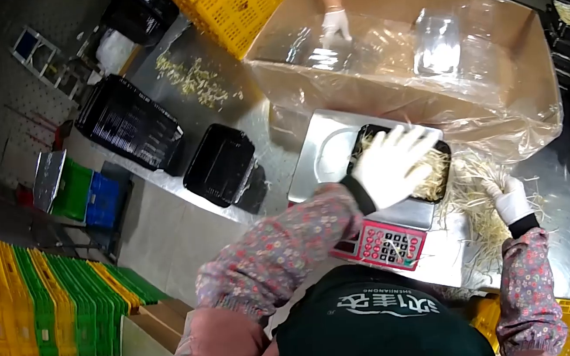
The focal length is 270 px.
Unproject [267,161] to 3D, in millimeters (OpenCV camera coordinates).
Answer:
(-47, -44, 721)

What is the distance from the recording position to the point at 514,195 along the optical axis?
0.316 meters

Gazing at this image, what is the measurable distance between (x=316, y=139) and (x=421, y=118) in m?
0.237

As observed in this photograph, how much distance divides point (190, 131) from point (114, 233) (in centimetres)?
153.3

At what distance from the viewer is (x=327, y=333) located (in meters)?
0.265

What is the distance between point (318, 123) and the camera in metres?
0.593

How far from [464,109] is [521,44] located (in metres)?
0.467

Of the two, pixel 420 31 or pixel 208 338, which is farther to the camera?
pixel 420 31

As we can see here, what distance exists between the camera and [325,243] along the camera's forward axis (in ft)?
1.163

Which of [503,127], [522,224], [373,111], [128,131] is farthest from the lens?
[128,131]

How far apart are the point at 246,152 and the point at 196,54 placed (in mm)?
651

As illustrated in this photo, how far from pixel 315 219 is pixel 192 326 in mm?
207

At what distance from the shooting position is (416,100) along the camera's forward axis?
1.532ft

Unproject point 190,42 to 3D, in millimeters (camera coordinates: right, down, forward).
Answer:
(-453, -590, 1056)

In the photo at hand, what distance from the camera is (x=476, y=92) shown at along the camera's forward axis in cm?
56.4

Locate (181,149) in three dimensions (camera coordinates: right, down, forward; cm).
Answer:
(-34.1, -8.6, 83.0)

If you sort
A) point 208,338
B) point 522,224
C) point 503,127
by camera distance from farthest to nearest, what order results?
point 503,127 → point 522,224 → point 208,338

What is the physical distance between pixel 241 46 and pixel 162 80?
0.426 meters

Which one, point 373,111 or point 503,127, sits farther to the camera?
point 373,111

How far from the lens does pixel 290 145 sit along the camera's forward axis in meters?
0.710

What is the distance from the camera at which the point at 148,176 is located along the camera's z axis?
86.0 centimetres

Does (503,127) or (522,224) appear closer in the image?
(522,224)

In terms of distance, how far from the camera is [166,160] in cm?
82.2
